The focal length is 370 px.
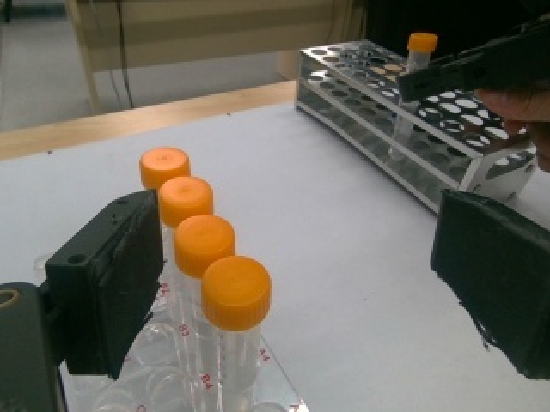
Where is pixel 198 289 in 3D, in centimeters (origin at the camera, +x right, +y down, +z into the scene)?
(-2.7, 2.9, 12.8)

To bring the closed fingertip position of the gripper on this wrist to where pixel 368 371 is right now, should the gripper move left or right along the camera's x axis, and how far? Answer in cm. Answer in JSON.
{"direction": "right", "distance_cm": 4.9}

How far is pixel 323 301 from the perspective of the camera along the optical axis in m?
0.253

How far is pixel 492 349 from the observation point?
23.5 centimetres

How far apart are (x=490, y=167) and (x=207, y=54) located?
1478 millimetres

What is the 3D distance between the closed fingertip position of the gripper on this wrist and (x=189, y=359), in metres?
0.077

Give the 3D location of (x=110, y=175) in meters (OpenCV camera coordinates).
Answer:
(-0.153, -0.028, 0.341)

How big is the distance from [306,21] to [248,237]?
159.5cm

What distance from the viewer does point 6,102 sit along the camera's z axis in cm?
191.5

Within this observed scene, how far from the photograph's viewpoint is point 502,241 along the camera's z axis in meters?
0.083

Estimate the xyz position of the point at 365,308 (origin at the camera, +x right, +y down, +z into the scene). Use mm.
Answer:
(60, 68, 251)

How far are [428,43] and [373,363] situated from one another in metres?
0.240

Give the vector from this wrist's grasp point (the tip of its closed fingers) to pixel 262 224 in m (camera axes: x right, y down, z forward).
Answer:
(-0.016, 0.013, 0.195)

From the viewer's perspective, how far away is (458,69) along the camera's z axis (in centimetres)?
25.9

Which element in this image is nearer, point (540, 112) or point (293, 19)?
point (540, 112)

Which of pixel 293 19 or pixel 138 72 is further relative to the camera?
pixel 138 72

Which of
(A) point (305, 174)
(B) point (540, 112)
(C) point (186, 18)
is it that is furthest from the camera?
(C) point (186, 18)

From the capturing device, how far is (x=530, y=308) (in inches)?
2.99

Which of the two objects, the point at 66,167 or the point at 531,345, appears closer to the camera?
the point at 531,345

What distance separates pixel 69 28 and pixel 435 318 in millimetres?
3589

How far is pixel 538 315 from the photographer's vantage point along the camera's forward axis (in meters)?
0.074

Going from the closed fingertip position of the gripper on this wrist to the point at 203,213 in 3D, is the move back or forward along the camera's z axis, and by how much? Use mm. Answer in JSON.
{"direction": "forward", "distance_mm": 26}

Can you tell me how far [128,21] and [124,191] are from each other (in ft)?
4.235

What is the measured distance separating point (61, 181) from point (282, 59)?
2295 mm

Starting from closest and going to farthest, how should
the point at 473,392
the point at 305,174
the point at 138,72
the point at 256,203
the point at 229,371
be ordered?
the point at 229,371 < the point at 473,392 < the point at 256,203 < the point at 305,174 < the point at 138,72

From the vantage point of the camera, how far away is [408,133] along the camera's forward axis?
1.116 feet

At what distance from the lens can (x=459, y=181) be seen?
296 millimetres
